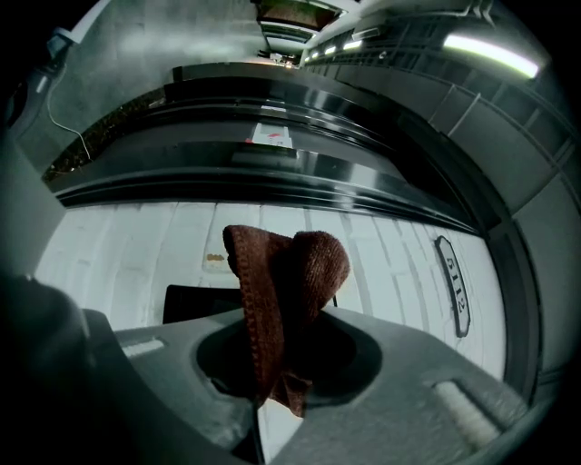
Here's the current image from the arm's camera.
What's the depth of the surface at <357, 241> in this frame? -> 0.196 m.
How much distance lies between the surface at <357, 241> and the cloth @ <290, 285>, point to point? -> 0.158 m.
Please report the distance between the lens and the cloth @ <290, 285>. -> 0.076 m.
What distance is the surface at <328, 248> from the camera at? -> 0.079 m.
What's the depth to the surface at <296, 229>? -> 0.182 m.
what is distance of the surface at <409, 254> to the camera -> 0.212 m.
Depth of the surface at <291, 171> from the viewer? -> 0.179 m.
